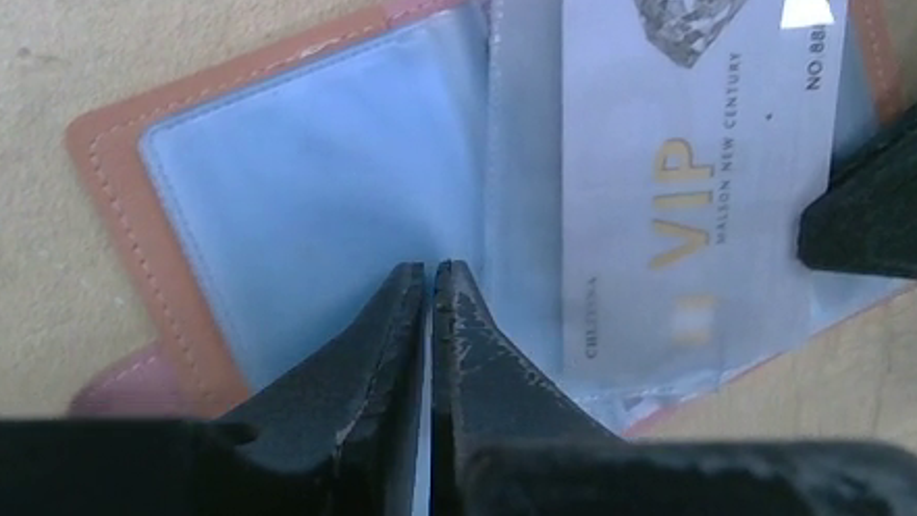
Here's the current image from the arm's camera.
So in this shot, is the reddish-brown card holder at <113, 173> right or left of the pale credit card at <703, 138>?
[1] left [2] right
[1]
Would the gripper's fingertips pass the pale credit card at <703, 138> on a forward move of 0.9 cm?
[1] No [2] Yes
[1]
